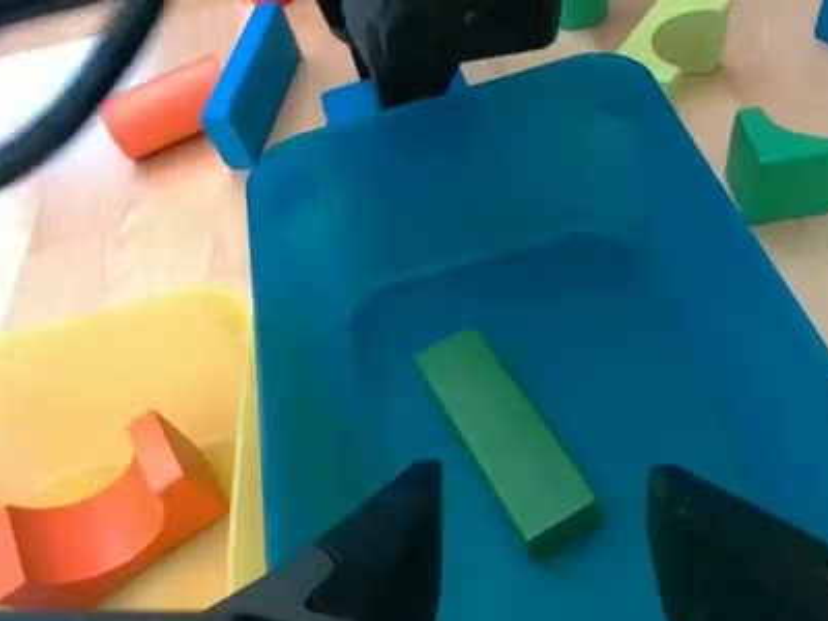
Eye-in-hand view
**Question:** Would you say the green bar at pixel 537,483 is wider than 50 millimetres?
**Answer:** No

**Question:** If you measured the green bar at pixel 537,483 with a tape, what would you get along its longest side (mm)?
**Answer:** About 74 millimetres.

**Question:** What's the range from the camera to the green bar at pixel 537,483 (mm)?
**Answer:** The camera is 189 millimetres from the green bar at pixel 537,483.

